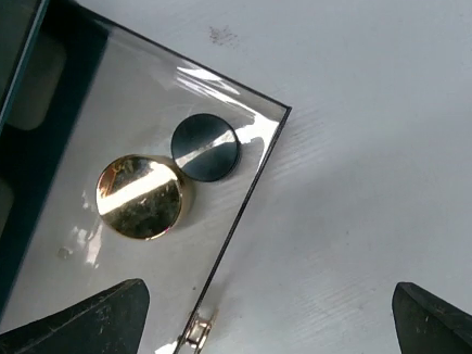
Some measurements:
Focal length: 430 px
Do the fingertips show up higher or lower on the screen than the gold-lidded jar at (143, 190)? lower
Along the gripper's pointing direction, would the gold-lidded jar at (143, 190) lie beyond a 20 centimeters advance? no
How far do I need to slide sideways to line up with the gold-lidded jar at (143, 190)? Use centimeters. 8.5 centimeters left
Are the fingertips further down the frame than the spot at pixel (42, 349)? no
